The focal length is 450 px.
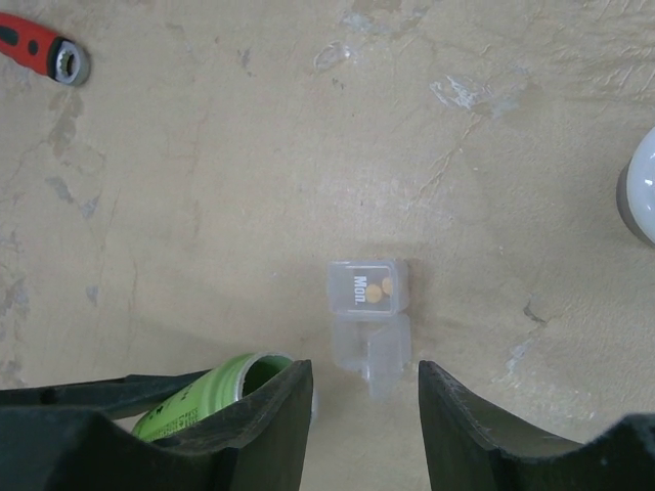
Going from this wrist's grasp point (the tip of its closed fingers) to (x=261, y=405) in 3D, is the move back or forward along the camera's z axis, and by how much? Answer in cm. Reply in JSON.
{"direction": "back", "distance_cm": 4.9}

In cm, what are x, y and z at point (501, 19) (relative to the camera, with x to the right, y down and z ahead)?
(8.3, -10.7, 20.4)

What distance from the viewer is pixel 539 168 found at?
199 mm

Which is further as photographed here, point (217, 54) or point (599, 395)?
point (217, 54)

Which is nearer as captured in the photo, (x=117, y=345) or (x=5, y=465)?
(x=5, y=465)

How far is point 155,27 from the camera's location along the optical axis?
327 mm

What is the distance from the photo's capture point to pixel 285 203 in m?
0.28

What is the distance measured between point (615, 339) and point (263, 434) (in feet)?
0.58

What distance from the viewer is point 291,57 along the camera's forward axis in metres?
0.27

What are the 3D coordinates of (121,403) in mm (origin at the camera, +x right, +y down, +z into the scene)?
(-102, 79, 229)

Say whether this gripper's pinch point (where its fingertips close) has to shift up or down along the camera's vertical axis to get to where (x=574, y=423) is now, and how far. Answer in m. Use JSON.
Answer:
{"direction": "down", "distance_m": 0.046}

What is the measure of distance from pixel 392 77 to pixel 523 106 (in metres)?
0.07

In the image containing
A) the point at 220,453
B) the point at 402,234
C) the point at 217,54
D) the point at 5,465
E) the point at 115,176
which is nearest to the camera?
the point at 5,465

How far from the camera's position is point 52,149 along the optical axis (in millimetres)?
400

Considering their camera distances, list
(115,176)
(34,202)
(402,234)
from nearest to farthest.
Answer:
(402,234), (115,176), (34,202)

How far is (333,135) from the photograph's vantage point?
256mm

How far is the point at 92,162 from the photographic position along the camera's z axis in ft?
1.22

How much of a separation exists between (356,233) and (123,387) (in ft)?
0.47

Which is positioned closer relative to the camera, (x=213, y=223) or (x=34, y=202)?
(x=213, y=223)

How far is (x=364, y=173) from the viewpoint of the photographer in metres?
0.25

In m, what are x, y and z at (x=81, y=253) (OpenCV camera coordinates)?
(-0.204, 0.007, 0.389)

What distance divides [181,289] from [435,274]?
19.0cm

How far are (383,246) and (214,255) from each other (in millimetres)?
126

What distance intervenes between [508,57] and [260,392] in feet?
0.61

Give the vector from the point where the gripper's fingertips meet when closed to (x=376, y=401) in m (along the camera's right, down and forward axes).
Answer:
(0.017, 0.051, 0.106)

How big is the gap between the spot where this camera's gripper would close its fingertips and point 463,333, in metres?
0.10

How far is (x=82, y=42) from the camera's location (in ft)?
1.22
